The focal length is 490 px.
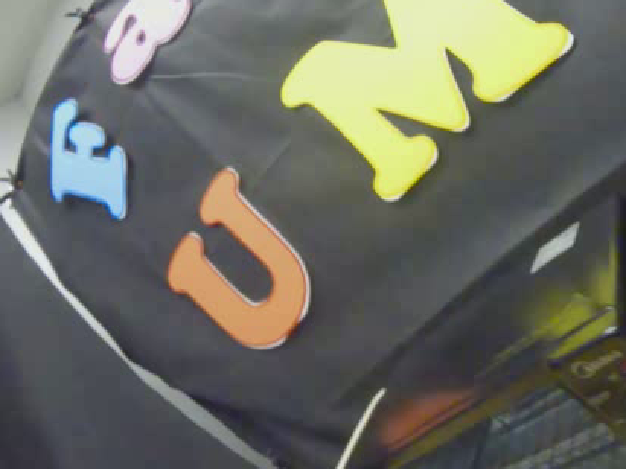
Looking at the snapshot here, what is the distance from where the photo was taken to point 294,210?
0.793 meters

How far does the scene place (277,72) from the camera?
2.493 ft

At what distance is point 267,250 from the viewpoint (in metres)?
0.842

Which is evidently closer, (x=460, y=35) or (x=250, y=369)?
(x=460, y=35)

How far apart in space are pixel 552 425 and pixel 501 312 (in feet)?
0.545

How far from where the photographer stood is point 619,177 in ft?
1.674

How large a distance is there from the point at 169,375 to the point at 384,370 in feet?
1.881

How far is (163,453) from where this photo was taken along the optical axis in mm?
948

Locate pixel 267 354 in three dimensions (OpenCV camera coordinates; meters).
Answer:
(-0.094, 0.241, 0.903)

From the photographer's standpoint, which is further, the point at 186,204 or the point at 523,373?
the point at 186,204

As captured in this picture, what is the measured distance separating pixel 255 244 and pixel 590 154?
552 millimetres

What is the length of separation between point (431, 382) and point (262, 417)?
0.682m

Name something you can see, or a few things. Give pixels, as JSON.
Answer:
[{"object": "wire rack", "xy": [544, 460]}, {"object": "black toaster oven", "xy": [590, 414]}]

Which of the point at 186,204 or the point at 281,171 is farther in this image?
the point at 186,204

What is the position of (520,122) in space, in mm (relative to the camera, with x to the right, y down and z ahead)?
(244, -170, 574)

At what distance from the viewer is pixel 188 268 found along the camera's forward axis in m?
0.956

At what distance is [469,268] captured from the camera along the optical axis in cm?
65.6

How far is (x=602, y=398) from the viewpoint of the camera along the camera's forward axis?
0.692ft
